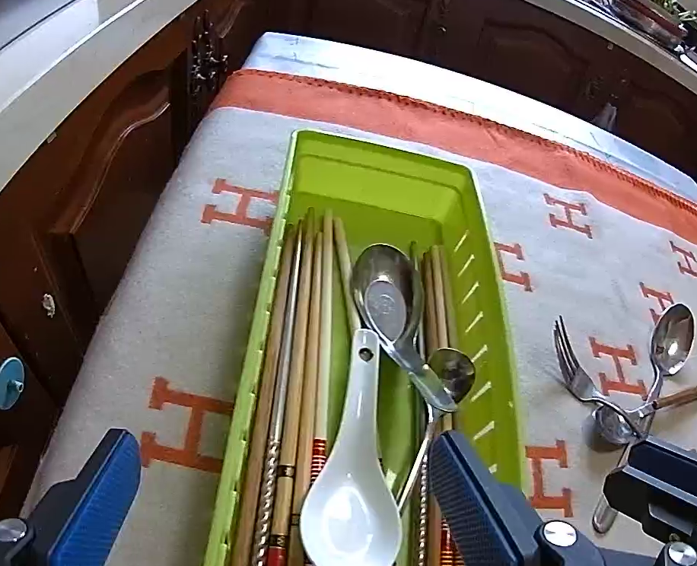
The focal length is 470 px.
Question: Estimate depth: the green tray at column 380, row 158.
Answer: 29.1 centimetres

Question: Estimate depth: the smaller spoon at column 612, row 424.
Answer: 23.9 centimetres

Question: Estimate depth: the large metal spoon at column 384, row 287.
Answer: 25.4 centimetres

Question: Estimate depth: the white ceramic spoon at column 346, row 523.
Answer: 16.8 centimetres

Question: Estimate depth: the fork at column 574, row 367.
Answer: 26.5 centimetres

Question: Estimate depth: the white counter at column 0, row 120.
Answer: 16.3 centimetres

